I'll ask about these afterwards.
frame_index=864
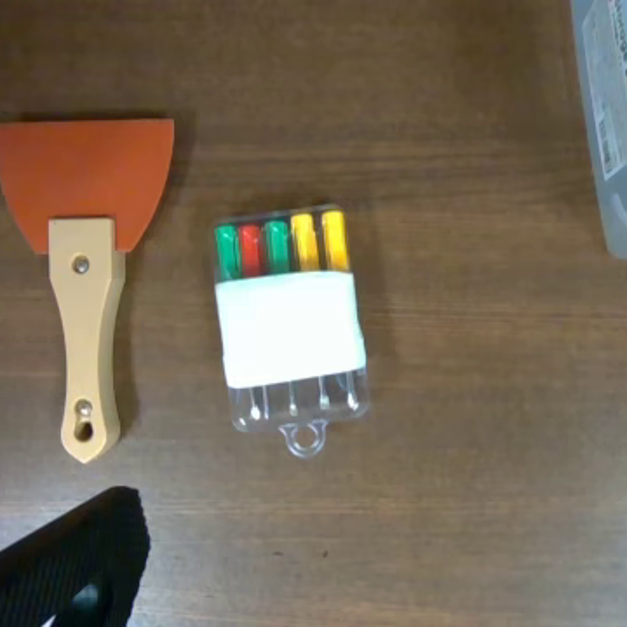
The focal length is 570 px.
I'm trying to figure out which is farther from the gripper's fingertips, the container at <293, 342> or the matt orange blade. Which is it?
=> The matt orange blade
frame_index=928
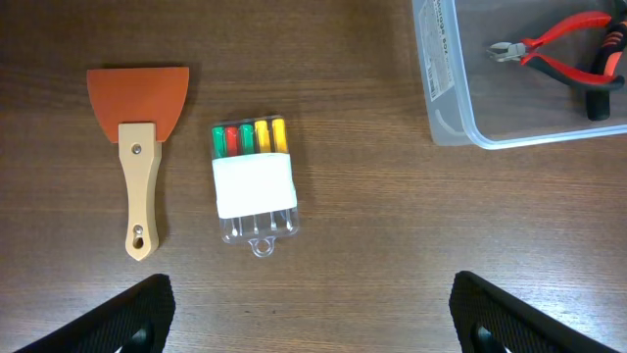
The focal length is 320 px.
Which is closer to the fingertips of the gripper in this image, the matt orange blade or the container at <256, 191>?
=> The container
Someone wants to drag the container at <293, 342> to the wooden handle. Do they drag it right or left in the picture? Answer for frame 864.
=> Left
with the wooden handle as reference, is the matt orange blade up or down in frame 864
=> Up
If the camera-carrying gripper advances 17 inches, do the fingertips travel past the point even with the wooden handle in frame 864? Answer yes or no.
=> Yes
